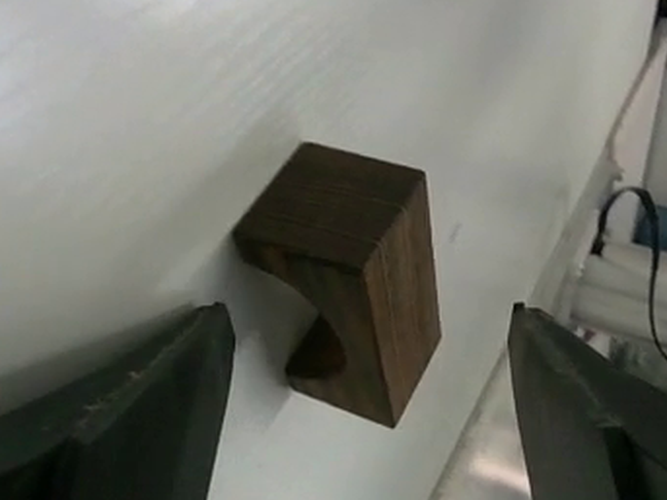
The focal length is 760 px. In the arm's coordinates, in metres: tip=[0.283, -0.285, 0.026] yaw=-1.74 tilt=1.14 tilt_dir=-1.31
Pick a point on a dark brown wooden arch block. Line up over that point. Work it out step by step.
Dark brown wooden arch block: pixel (337, 226)
Going straight down, the gripper lands at: (340, 316)
Offset right in the image ≈ 0.006 m
Offset up in the image ≈ 0.016 m
Image right, in the arm's axes = (cos(yaw), sin(yaw)) = (cos(-1.74), sin(-1.74)) = (-0.168, -0.986)
Image up, in the arm's axes = (-sin(yaw), cos(yaw)) = (0.986, -0.168)
Move = offset right * image right + offset up * image up = 0.006 * (-0.168, -0.986) + 0.016 * (0.986, -0.168) = (0.015, -0.009) m
Goal = tip + move = (0.283, -0.285) + (0.015, -0.009) = (0.298, -0.294) m
Length of the move = sqrt(0.015^2 + (-0.009)^2) = 0.017 m
Lined up before the move (within 0.02 m)? 0.017 < 0.02, so yes
